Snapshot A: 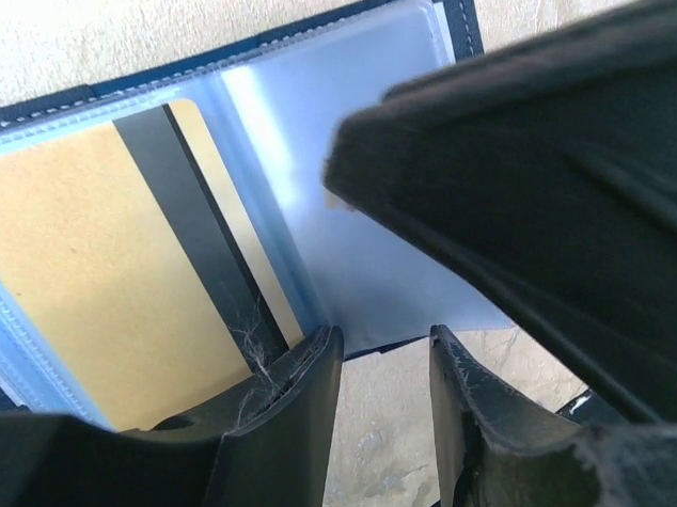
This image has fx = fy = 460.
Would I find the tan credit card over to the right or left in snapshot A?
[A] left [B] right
[A] left
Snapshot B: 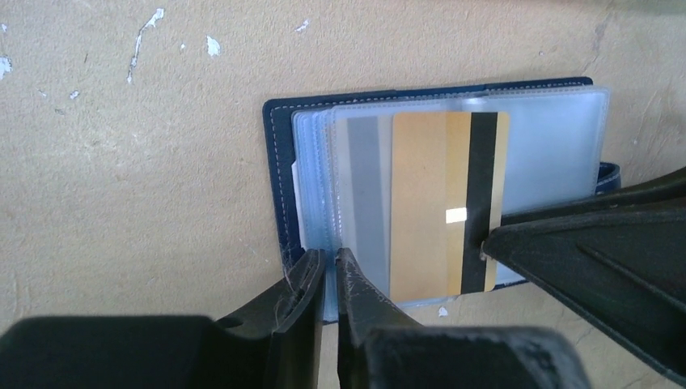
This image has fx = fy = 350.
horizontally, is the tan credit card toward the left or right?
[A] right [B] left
[A] right
